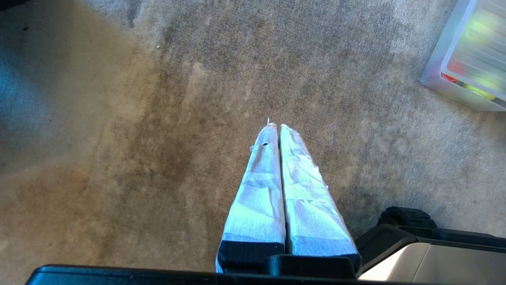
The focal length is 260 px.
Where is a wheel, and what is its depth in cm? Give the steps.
Location: (397, 216)
Edges: (381, 215), (431, 218)
Size in pixels = sqrt((431 - 381)^2 + (218 - 215)^2) = 50 px
Real size ≈ 10.2 cm
Depth = focal length * real size / size in pixels = 260 * 10.2 / 50 = 53.0 cm
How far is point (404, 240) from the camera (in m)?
0.342
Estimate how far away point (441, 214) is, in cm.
59.1
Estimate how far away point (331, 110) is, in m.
0.574
